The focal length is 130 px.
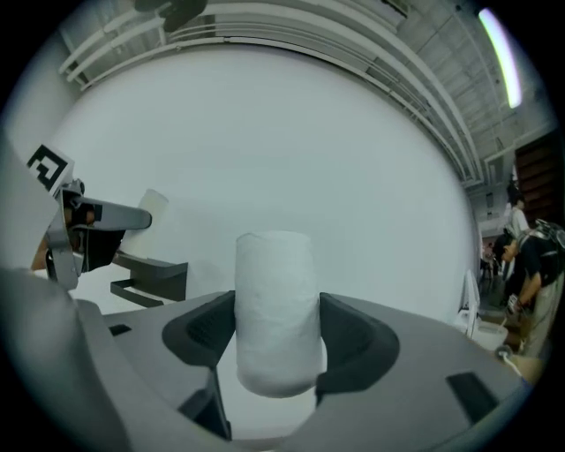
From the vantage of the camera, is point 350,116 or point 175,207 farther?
point 350,116

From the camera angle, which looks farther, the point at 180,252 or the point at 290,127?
the point at 290,127

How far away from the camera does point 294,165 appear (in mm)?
354

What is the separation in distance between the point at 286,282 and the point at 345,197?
1.212 ft

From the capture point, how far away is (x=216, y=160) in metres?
0.306

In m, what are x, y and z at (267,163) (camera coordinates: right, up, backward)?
(-0.042, 0.168, -0.336)

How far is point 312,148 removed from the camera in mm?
377

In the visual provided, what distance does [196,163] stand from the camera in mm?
291

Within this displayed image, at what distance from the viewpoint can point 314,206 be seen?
0.348 m

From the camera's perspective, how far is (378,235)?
38.5cm

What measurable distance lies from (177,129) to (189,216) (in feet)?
0.992

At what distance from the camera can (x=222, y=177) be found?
0.992 ft

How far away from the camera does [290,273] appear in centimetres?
8.2

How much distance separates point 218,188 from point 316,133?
35.9 centimetres

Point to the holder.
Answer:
(149,279)

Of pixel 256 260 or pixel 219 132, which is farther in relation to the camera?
pixel 219 132

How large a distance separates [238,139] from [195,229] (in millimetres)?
272

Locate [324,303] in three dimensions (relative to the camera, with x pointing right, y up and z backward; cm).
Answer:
(2.8, -5.2, -8.1)
